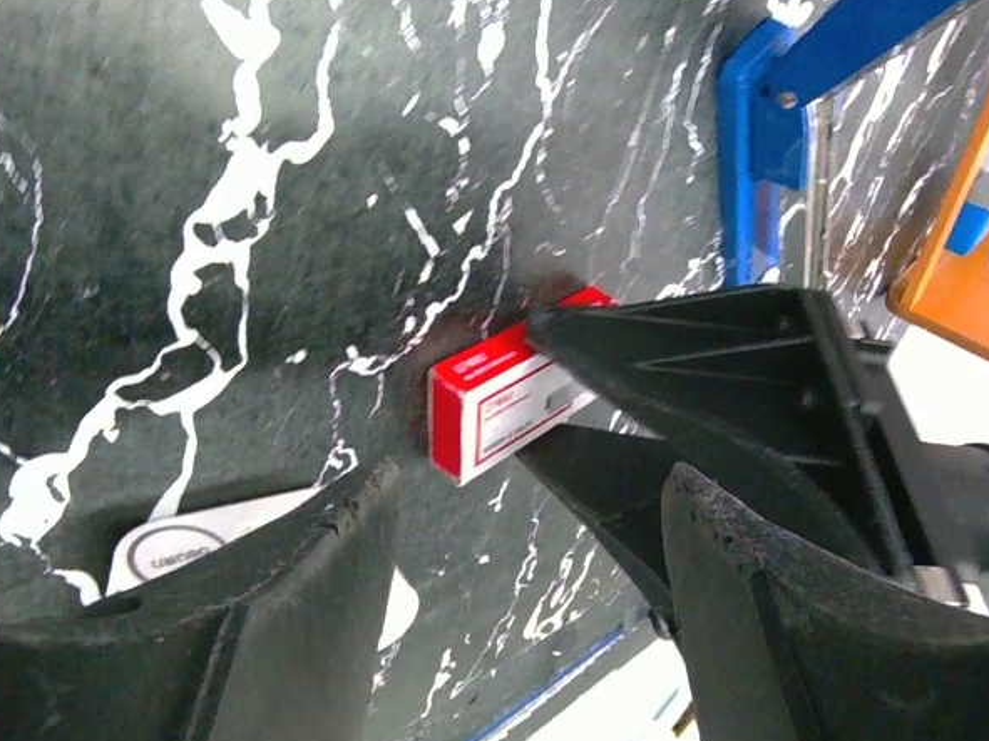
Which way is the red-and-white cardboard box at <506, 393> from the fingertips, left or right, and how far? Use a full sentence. The left-right offset of the red-and-white cardboard box at <506, 393> with respect to the end effector is 0.7 cm to the left.
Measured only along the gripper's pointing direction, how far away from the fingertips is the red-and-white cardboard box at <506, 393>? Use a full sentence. The approach-axis offset between the TCP and the red-and-white cardboard box at <506, 393> is 5.0 cm.
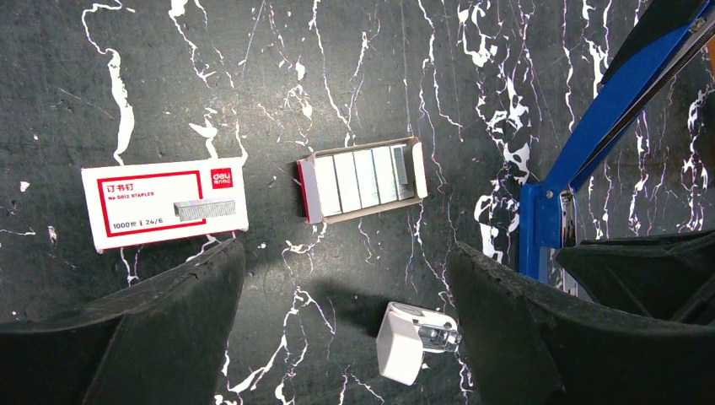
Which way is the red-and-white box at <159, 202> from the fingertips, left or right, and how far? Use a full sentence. The left-right offset of the red-and-white box at <159, 202> with respect to the end effector is 8.8 cm to the left.
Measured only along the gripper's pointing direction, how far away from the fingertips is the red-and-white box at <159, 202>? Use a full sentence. The approach-axis offset between the TCP and the red-and-white box at <159, 202> is 2.9 cm.
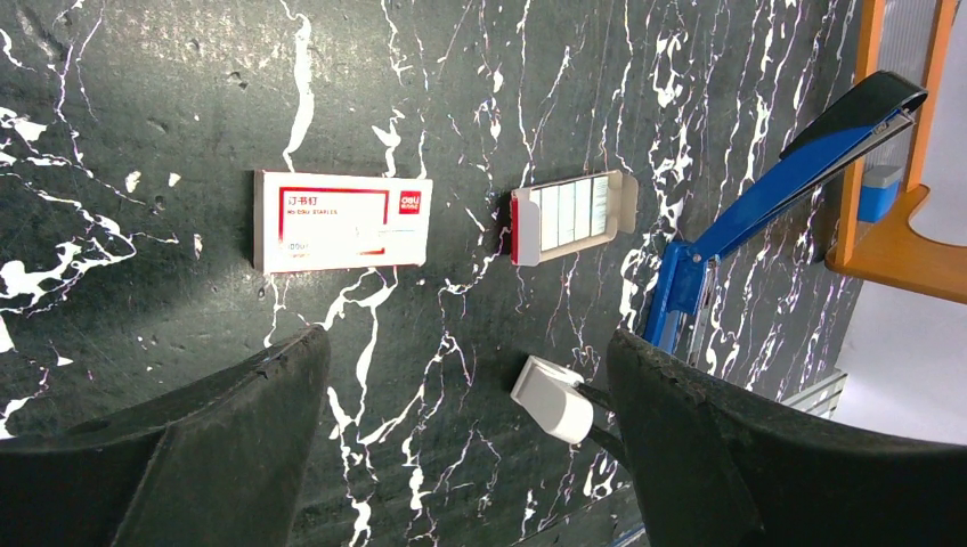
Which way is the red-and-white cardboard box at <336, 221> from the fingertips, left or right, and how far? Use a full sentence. The left-right offset of the red-and-white cardboard box at <336, 221> with respect to the end effector is 5.0 cm to the left.
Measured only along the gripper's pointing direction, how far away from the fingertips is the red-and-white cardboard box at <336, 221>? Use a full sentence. The approach-axis offset between the TCP and the red-and-white cardboard box at <336, 221> is 5.6 cm.
